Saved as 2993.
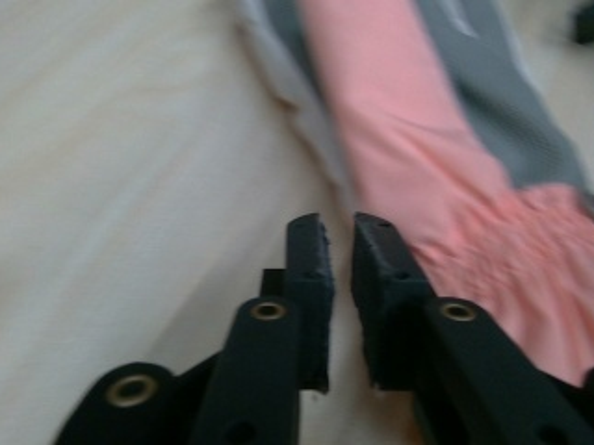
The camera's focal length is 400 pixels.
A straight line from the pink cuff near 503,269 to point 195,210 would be 0.107 m long.
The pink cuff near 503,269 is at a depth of 0.132 m.
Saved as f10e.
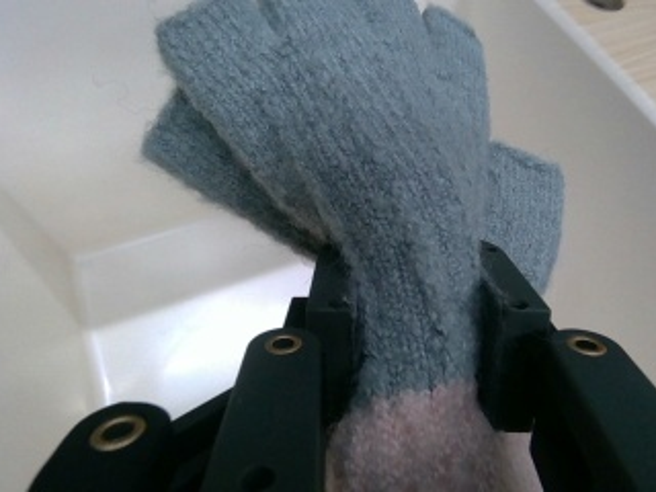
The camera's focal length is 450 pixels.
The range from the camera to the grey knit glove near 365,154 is 0.086 m.
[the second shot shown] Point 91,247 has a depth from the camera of 0.252 m.
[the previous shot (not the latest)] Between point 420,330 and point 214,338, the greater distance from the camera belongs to point 214,338.
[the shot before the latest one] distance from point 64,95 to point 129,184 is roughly 0.047 m
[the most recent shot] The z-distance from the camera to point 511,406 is 0.077 m.
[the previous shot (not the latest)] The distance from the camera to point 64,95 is 0.153 m.
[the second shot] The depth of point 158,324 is 0.237 m.
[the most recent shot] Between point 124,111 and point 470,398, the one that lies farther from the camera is point 124,111.
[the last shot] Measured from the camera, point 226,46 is 0.090 m away.
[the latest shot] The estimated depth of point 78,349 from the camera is 0.226 m.
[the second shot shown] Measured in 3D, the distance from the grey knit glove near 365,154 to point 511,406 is 0.054 m.
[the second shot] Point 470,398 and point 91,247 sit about 0.231 m from each other.
